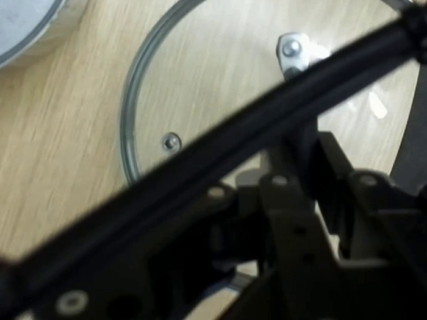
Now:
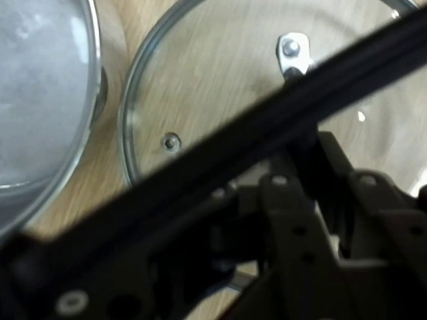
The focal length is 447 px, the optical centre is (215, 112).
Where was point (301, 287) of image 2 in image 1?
on the gripper
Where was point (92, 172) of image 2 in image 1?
[64, 52]
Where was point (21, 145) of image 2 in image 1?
[0, 29]
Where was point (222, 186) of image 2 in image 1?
on the gripper
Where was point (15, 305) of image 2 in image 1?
on the gripper
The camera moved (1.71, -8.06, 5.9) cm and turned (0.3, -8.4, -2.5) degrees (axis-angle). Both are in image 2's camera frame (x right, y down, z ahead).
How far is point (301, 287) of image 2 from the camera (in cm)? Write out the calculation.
In image 1: it moves with the camera, so can't triangulate
Estimated depth ≈ 7.9 cm
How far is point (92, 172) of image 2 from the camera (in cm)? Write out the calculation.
In image 1: (64, 52)
Lens distortion: small
With the camera's turn undone = (64, 52) rotated by (-0.3, 8.4, 2.5) degrees = (137, 52)
Shift in y = 52 − 172 = -120 px
Pixels from centre = 52 − 112 = -60 px
Depth = (focal length × move down − pixels from centre × move ahead) ÷ shift = (447 × (-8.06) − (-60) × 5.9) ÷ (-120) = (-3602.82 − (-354)) ÷ (-120) = -3248.82 ÷ (-120) = 27.1 cm
